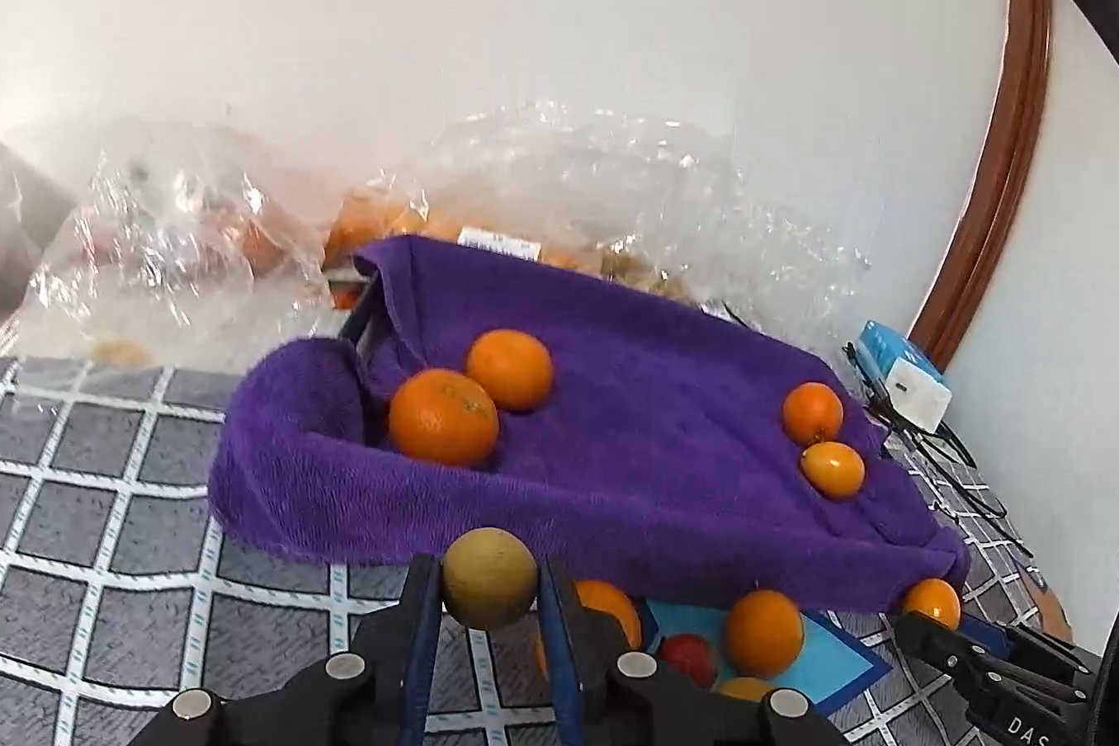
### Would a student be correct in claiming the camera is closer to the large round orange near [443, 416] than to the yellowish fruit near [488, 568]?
No

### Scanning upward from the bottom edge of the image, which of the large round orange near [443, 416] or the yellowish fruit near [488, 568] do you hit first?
The yellowish fruit

